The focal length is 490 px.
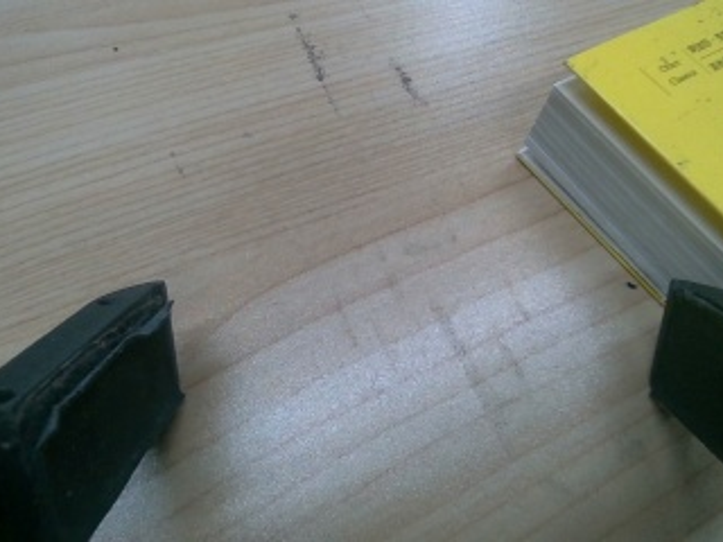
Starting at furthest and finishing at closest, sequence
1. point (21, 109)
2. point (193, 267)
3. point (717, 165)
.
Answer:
point (21, 109), point (193, 267), point (717, 165)

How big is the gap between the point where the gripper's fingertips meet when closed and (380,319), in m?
0.011

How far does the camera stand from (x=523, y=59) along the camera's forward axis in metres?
0.138

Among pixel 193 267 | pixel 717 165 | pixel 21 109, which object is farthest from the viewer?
pixel 21 109

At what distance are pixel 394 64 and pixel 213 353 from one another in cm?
9.2

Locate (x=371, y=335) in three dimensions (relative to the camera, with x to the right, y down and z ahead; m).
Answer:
(0.002, 0.013, 0.102)

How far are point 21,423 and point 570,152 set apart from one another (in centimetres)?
10.7

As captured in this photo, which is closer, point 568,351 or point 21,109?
point 568,351

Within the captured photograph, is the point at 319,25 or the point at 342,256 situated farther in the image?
the point at 319,25

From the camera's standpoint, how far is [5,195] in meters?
0.119

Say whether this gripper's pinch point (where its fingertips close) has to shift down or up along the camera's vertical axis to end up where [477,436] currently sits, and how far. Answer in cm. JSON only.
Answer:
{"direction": "down", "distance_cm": 2.4}

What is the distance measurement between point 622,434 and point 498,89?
0.091 meters

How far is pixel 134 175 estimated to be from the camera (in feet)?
0.398

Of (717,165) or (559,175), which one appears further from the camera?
(559,175)

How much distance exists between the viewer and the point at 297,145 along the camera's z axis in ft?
0.409

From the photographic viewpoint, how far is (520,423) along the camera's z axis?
95mm

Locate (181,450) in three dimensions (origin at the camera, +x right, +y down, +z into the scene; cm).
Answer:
(-3.4, 3.4, 9.3)

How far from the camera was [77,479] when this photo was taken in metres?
0.060

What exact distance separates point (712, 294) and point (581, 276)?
0.101ft

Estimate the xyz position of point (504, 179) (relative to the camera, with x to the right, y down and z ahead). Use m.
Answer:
(0.035, -0.022, 0.120)

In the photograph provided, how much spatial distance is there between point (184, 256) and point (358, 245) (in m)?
0.040

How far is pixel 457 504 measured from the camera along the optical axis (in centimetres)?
8.8

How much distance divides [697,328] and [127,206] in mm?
119

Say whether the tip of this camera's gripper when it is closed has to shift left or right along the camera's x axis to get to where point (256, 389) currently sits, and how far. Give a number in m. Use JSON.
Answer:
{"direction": "left", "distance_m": 0.031}

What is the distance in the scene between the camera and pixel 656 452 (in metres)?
0.092

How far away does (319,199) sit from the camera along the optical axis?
0.385 feet

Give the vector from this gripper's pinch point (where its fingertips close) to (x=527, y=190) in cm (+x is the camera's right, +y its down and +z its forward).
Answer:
(3.0, -2.7, 0.4)
